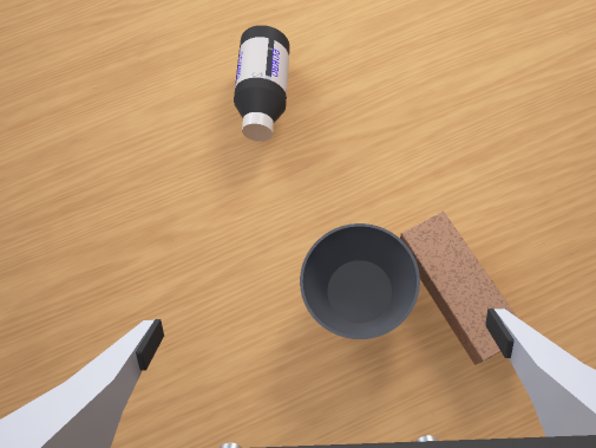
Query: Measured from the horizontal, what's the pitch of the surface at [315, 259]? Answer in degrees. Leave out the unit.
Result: 70
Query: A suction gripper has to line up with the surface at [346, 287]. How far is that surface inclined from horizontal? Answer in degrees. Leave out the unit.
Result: 0
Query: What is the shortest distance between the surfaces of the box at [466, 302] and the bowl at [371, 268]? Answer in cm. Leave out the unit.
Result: 1
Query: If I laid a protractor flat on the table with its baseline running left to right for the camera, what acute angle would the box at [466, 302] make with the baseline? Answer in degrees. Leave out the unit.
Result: 63
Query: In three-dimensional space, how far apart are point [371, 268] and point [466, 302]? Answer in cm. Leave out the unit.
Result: 9
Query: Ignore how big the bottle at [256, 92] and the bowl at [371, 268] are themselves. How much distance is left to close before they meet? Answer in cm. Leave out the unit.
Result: 13
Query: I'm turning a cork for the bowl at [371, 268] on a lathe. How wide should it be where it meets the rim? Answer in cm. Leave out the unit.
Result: 9
